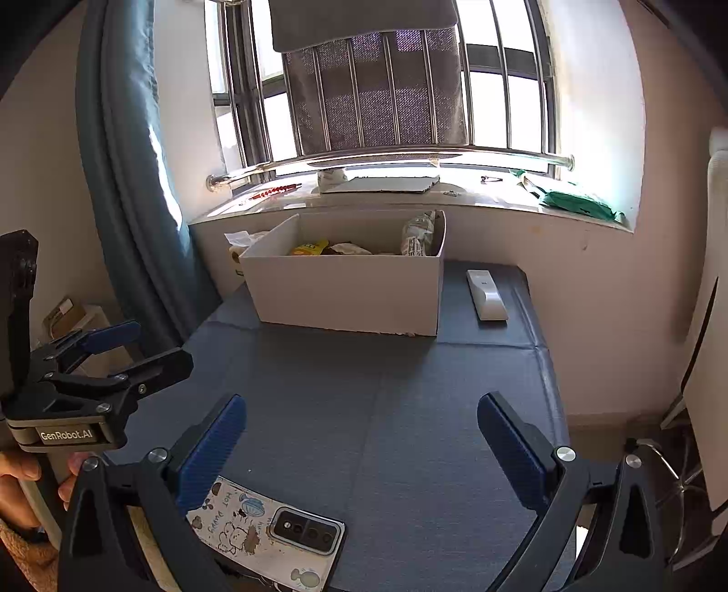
1. So is the white remote seen at 486,294 further from the camera than 70 centimeters, would you say? Write 1 for yes and 0 for no.
0
2. Am I right that the yellow snack packet seen at 310,248 is closer to the camera than the cartoon case seen at 269,528, or not? Write 1 for yes and 0 for no.
0
3. From this vantage point, how far off is the dark blue table seen at 364,387?
32.0 centimeters
4. Which sits closer to the camera, the upright printed bag seen at 419,235 or the point at 231,468, in this frame?
the point at 231,468
